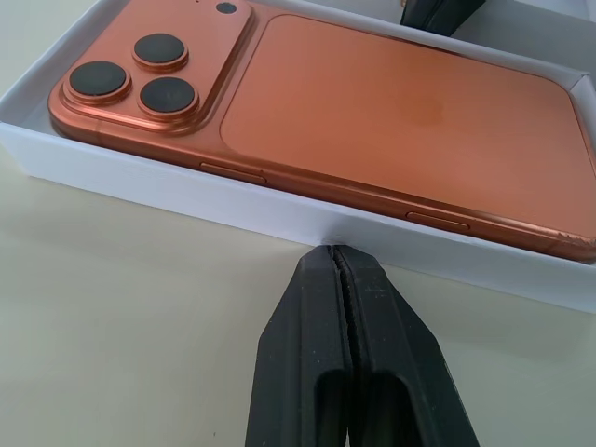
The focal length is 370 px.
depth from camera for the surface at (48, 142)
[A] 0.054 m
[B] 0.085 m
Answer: B
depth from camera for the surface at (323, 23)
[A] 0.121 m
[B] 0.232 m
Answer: A
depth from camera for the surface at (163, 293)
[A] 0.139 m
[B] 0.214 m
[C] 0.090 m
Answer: C
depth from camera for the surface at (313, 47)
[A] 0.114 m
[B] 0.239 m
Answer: A
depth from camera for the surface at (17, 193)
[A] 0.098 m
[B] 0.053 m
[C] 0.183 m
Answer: A
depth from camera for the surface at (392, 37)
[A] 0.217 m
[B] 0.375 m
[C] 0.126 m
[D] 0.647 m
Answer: C
